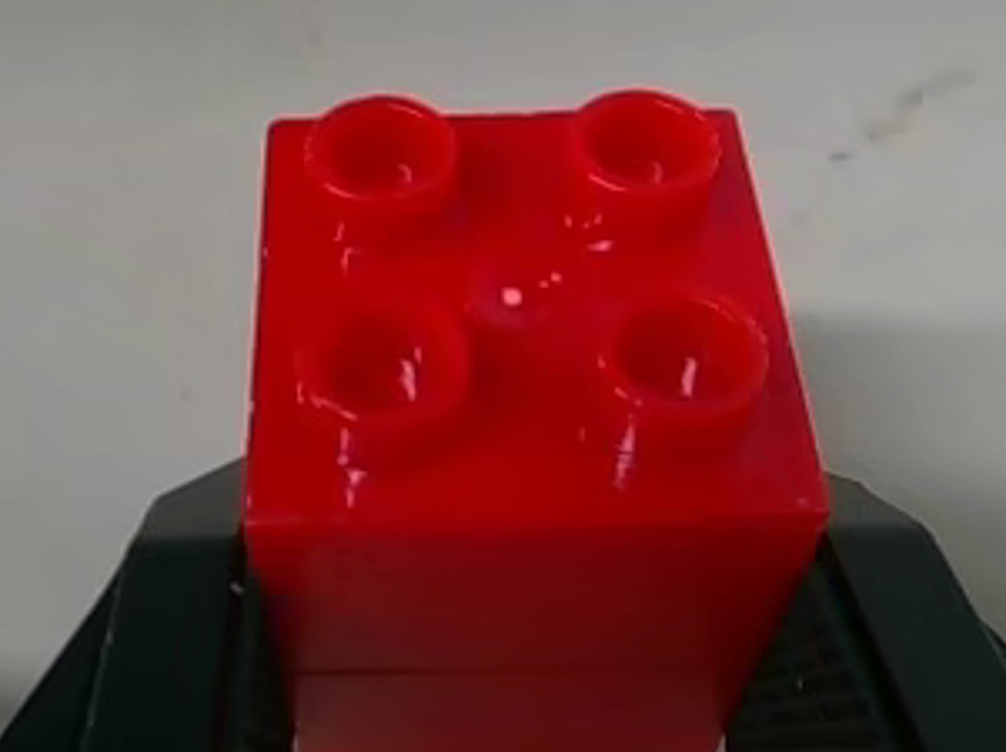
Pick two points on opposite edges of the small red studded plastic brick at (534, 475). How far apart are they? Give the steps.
True size ≈ 3.5 cm
Endpoints: (534, 115), (534, 670)
Apparent size = 670 − 115 = 555 px
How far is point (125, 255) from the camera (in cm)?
12.9
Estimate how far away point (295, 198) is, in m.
0.083
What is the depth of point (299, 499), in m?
0.073
